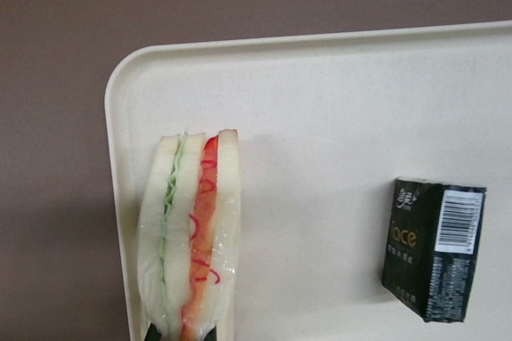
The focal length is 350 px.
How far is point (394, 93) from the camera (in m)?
0.221
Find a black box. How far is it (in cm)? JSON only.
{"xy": [433, 247], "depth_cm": 17.7}
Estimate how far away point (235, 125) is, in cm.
22.4
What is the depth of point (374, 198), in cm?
22.8
